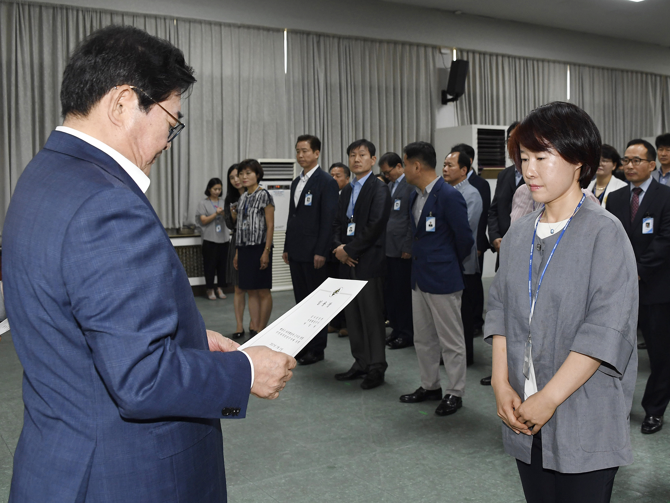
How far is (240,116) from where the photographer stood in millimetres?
7849

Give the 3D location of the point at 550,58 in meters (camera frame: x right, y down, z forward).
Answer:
(3.75, -3.35, 10.06)

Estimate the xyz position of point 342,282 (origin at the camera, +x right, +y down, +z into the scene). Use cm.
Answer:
(2, 8, 151)

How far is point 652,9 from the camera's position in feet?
28.9

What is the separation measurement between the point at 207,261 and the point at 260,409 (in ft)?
14.0

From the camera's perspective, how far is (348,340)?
5.30 meters

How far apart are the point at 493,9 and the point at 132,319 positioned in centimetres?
923

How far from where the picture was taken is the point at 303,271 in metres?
4.63

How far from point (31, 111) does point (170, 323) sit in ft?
22.4

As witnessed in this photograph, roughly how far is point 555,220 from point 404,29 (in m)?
8.08

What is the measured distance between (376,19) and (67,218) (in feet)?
27.7

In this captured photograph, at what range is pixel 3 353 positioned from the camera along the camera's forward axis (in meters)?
4.80

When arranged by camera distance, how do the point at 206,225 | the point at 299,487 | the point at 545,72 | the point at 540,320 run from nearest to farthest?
1. the point at 540,320
2. the point at 299,487
3. the point at 206,225
4. the point at 545,72

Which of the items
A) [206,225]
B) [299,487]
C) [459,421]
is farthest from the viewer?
[206,225]

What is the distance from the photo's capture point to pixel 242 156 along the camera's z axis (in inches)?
310

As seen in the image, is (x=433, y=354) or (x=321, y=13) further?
(x=321, y=13)

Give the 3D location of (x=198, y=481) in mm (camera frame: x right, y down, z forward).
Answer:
(-251, 422, 1063)

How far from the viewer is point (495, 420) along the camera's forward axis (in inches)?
126

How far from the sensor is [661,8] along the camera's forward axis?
880cm

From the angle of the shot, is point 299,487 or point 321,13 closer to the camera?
point 299,487

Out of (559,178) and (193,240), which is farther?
(193,240)

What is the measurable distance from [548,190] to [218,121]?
686 centimetres

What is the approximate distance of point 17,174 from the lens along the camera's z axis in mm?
6778
